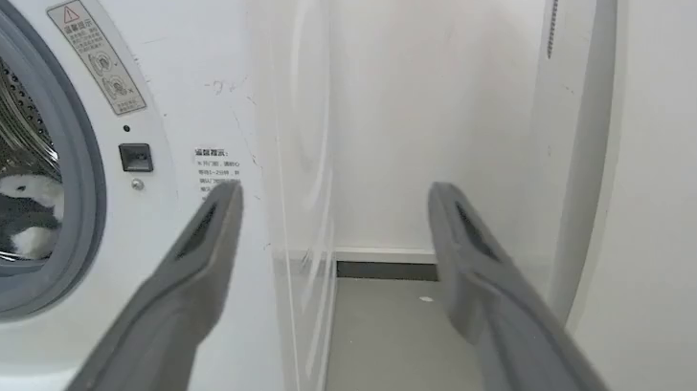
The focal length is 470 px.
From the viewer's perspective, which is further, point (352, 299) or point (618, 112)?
point (352, 299)

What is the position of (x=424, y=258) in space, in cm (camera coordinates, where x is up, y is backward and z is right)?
(-12.6, -96.9, 15.3)

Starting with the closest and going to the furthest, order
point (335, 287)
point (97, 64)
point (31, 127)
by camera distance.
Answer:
1. point (97, 64)
2. point (31, 127)
3. point (335, 287)

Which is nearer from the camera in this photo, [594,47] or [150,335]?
[150,335]

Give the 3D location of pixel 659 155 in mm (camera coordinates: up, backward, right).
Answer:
(38, -454, 294)

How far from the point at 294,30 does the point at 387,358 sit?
58.5 cm

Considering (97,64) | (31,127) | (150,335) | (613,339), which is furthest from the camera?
(31,127)

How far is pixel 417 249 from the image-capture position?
3.150 ft

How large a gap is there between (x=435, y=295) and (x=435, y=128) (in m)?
0.339

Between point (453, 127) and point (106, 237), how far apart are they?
2.018 ft

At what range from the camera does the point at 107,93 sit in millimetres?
320

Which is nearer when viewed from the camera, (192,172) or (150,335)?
(150,335)

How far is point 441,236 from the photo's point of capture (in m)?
0.102

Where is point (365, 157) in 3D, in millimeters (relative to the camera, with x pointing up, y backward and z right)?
(72, -877, 31)

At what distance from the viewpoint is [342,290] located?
0.983 meters

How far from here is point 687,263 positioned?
0.506 metres

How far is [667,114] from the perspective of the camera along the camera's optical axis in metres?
0.437

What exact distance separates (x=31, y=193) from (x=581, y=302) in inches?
25.48

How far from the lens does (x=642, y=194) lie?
0.474 metres

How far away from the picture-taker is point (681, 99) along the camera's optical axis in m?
0.429

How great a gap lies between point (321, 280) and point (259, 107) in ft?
1.363

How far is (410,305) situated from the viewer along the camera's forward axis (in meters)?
0.935

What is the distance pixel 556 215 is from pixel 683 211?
124 mm
